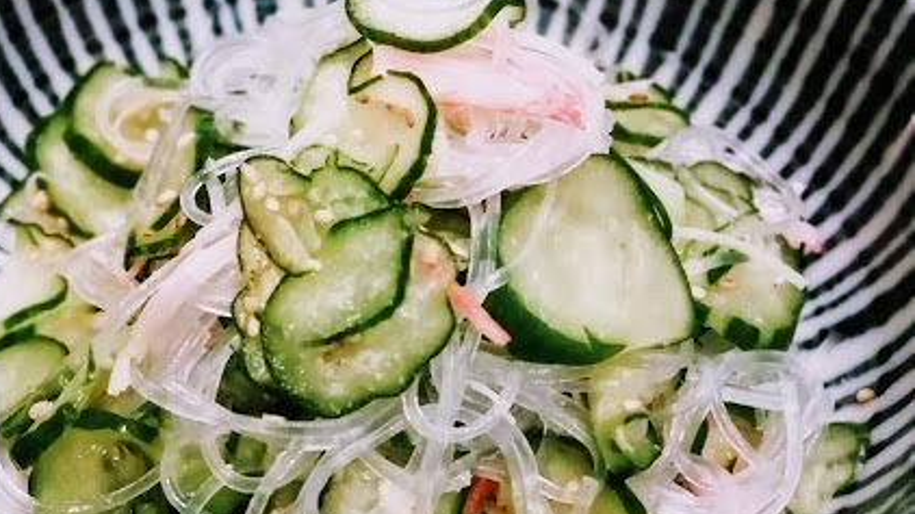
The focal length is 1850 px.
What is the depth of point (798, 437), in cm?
25.4
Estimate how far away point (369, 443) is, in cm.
24.4
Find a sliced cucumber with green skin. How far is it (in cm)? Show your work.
Pixel: (588, 270)
Endpoints: (571, 172), (606, 358)
Apparent span = √((606 − 571)² + (358 − 172)²) = 189 px
Physical span ≈ 2.5 cm
Distance = focal length × physical span / apparent span = 1850 × 2.5 / 189 = 24.5 cm
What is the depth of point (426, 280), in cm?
23.8
